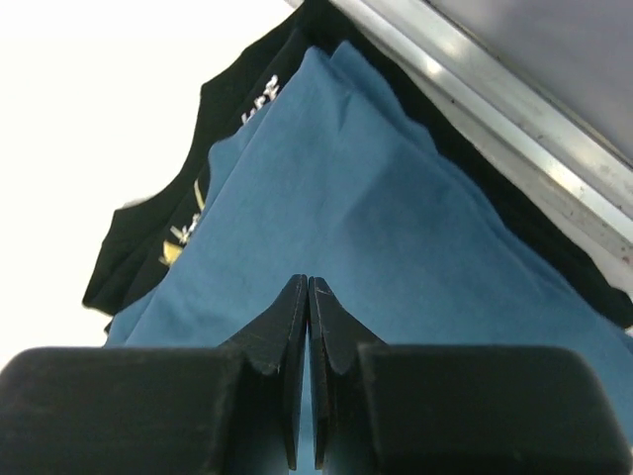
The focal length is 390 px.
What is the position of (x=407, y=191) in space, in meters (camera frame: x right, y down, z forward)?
(0.039, -0.019, 0.164)

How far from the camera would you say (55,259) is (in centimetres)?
31.8

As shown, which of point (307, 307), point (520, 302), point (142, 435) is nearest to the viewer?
point (142, 435)

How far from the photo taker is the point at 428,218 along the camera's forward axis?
16.4 centimetres

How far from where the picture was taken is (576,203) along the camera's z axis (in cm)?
20.7

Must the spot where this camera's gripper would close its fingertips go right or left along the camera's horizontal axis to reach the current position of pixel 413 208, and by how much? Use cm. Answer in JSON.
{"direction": "right", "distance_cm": 4.5}

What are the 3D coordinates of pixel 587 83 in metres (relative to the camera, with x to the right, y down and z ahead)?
(0.139, -0.078, 0.195)

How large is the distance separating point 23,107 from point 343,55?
248 millimetres

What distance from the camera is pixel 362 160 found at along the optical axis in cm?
16.7

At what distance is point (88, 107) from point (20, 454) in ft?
0.956

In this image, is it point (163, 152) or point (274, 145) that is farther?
point (163, 152)

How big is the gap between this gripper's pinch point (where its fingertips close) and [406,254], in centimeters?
4.9

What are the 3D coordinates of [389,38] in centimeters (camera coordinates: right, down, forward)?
(3.9, -10.5, 20.5)

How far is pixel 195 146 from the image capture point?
0.236 meters

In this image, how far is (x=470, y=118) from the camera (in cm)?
20.6

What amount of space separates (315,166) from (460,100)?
9.1cm

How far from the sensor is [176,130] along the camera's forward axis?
25.2 centimetres

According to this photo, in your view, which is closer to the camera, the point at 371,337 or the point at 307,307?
the point at 371,337

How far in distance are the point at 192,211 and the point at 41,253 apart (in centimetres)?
18.0

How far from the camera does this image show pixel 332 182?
17.5 cm

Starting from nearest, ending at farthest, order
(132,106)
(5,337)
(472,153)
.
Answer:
(472,153), (132,106), (5,337)

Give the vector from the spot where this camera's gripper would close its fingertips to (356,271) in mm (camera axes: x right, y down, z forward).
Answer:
(22, -2, 31)

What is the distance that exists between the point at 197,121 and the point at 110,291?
0.488 ft

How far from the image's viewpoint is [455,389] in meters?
0.030

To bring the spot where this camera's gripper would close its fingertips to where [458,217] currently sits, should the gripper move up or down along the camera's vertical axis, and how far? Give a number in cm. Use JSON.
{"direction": "up", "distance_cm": 2.7}

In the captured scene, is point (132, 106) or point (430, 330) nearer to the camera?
point (430, 330)

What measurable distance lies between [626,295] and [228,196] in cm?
20.9
